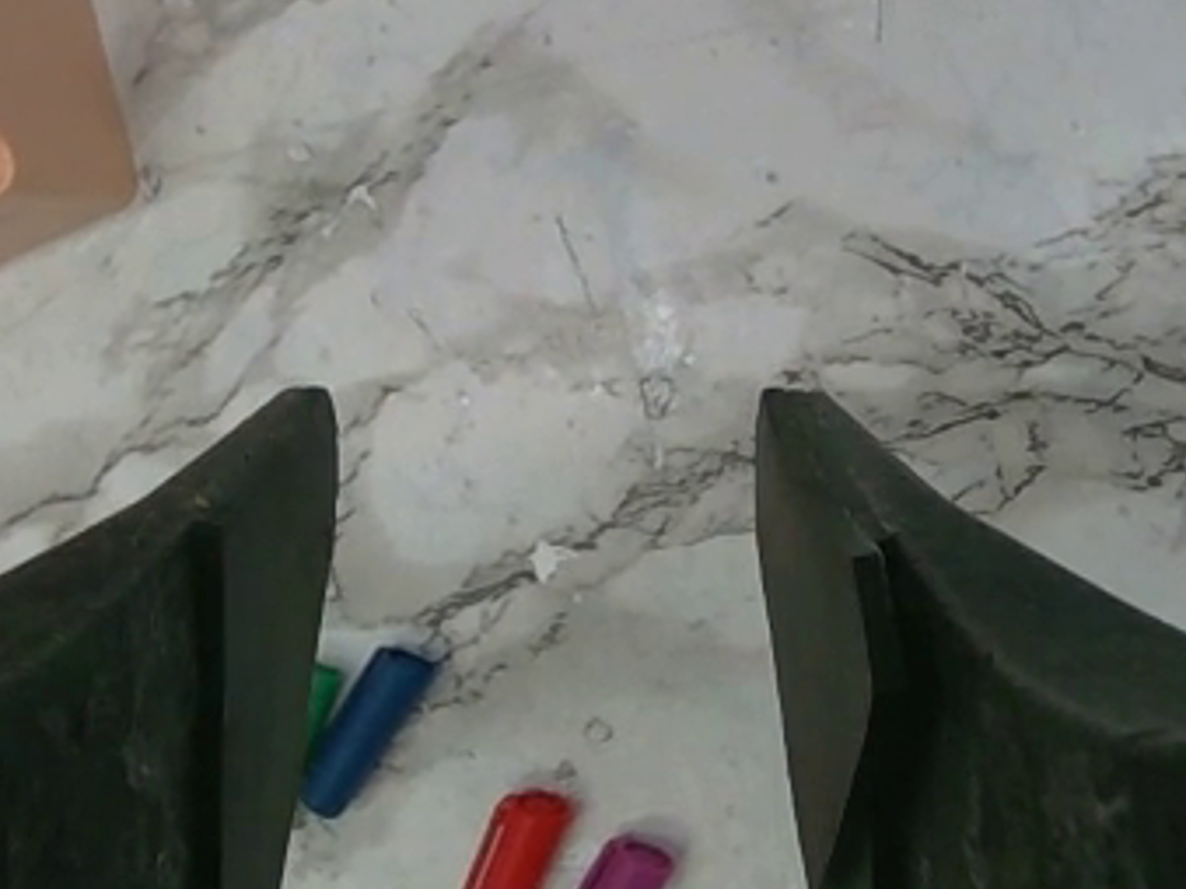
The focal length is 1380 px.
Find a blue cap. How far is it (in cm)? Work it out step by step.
Position in the image: (397, 677)
Edges: (312, 807), (413, 651)
Size in the image = √((413 - 312)² + (807 - 651)²) = 186 px
True size ≈ 4.1 cm
Distance from the camera = focal length · true size / size in the image = 1380 · 4.1 / 186 = 30.4 cm
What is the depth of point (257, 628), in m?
0.112
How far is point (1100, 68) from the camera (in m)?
0.262
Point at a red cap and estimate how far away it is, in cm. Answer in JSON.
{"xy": [526, 824], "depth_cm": 28.4}
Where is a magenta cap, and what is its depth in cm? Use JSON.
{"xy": [627, 876], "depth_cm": 27.7}
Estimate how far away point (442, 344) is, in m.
0.305
